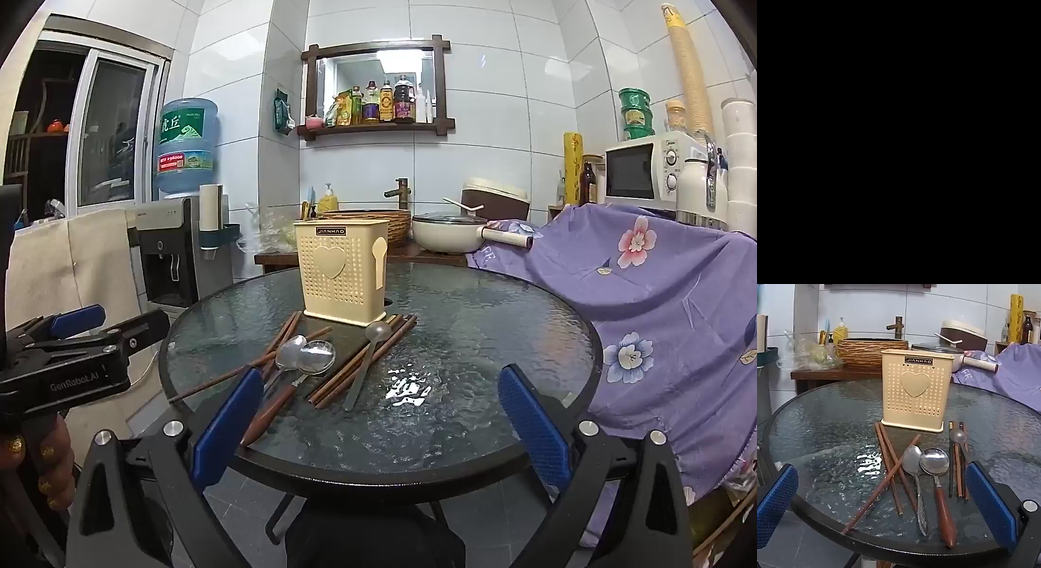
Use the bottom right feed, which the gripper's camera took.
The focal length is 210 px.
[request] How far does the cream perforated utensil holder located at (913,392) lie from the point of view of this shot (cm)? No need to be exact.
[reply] Its depth is about 41 cm.
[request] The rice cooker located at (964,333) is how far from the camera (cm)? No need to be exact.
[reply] The rice cooker located at (964,333) sits about 109 cm away.
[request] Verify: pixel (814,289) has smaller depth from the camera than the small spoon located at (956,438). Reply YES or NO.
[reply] NO
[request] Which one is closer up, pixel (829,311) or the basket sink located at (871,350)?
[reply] The basket sink located at (871,350) is nearer.
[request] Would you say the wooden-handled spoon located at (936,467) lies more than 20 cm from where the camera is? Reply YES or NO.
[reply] YES
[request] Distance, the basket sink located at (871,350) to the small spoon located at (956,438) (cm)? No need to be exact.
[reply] Straight line: 70 cm.
